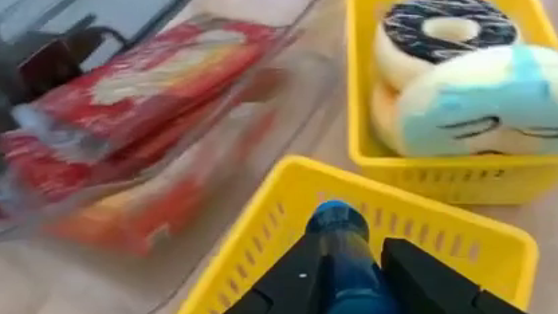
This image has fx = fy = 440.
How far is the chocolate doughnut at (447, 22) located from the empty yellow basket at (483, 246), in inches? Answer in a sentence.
A string stretched from the chocolate doughnut at (447, 22) to the empty yellow basket at (483, 246) would measure 5.2 inches.

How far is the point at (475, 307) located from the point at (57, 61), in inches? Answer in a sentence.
A string stretched from the point at (475, 307) to the point at (57, 61) would measure 12.1 inches.

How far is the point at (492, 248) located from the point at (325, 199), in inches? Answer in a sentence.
A string stretched from the point at (492, 248) to the point at (325, 199) would measure 2.9 inches.

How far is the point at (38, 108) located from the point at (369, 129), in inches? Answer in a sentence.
A string stretched from the point at (38, 108) to the point at (369, 129) would measure 7.5 inches.

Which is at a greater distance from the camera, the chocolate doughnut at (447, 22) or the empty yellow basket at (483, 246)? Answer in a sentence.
Of the chocolate doughnut at (447, 22) and the empty yellow basket at (483, 246), the one sitting further away is the chocolate doughnut.

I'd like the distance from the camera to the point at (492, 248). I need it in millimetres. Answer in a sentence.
The point at (492, 248) sits 166 millimetres from the camera.

